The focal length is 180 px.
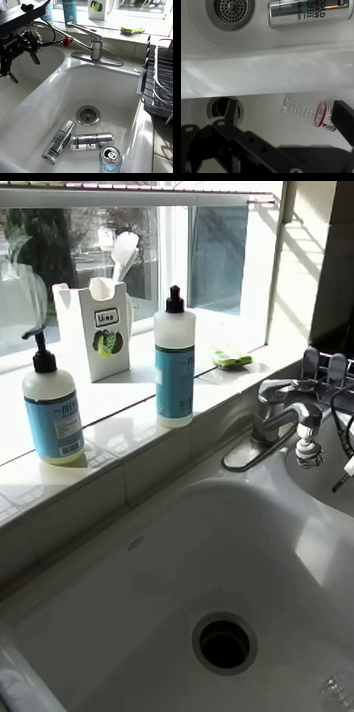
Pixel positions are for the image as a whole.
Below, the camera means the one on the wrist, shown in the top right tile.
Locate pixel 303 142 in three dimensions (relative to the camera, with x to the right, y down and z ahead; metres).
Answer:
(0.102, 0.158, 0.509)

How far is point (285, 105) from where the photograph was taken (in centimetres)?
49.3

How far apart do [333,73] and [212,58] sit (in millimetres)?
164

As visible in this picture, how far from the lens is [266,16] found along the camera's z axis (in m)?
0.392

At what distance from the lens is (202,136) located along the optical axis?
107mm

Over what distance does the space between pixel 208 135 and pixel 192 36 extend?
0.333 metres

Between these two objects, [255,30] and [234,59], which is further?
[255,30]

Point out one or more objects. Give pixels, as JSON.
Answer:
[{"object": "clear bottle", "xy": [299, 109]}]

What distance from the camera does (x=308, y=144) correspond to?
50.9cm

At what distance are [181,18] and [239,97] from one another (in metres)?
0.247

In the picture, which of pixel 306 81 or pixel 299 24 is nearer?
pixel 306 81

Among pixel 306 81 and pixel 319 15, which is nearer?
pixel 306 81

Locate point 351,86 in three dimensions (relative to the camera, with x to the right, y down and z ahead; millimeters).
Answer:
(106, 0, 235)

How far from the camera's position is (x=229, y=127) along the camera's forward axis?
0.109 metres

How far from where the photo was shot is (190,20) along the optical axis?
0.394 meters

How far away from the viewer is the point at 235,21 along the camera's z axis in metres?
0.401

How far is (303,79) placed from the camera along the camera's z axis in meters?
0.236

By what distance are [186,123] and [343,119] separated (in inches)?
19.48
